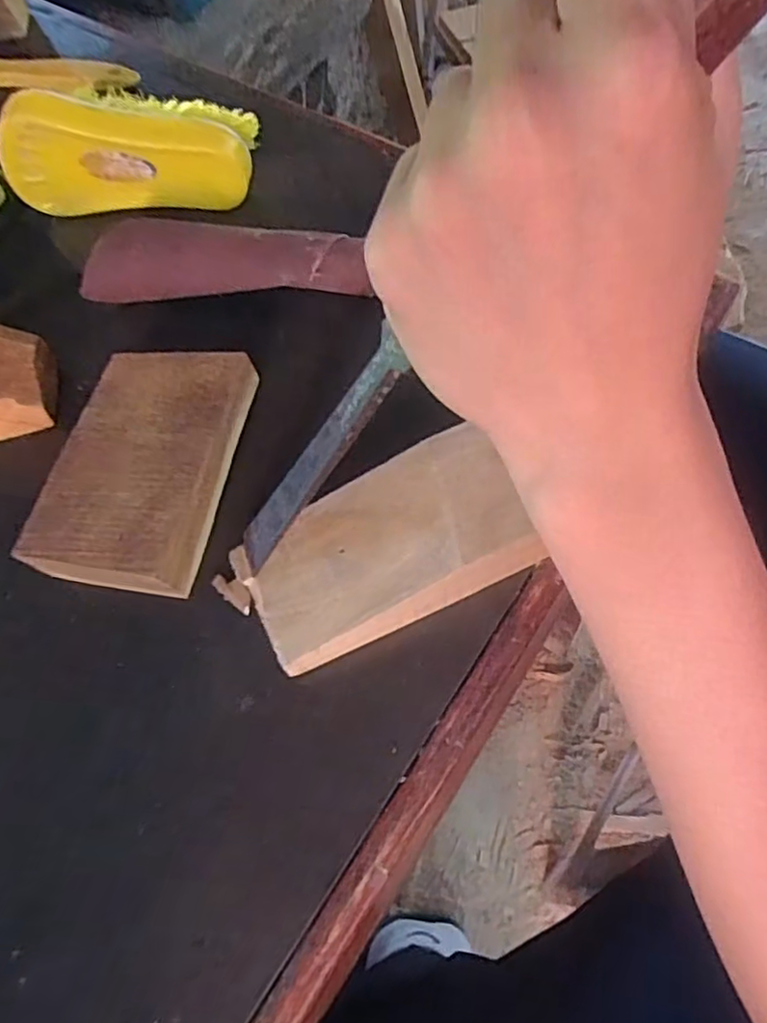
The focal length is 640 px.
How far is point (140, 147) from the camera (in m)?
0.325
